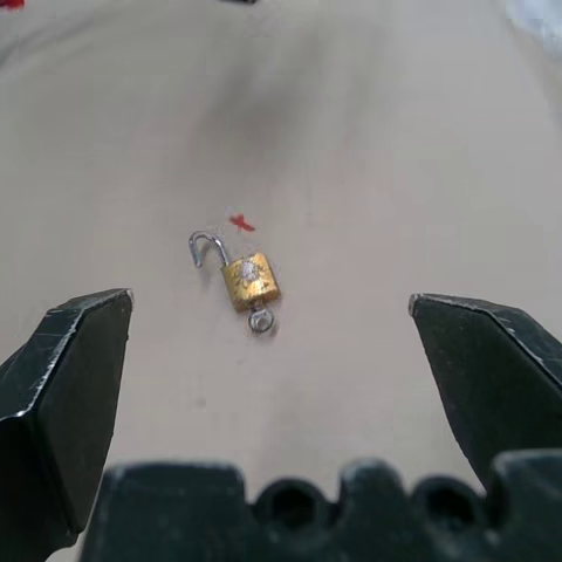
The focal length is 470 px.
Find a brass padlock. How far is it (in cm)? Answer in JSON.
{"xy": [249, 278], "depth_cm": 21.7}
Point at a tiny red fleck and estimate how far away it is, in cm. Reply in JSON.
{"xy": [237, 219], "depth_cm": 24.8}
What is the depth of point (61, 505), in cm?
6.5
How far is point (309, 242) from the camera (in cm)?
23.8
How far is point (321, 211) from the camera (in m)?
0.248
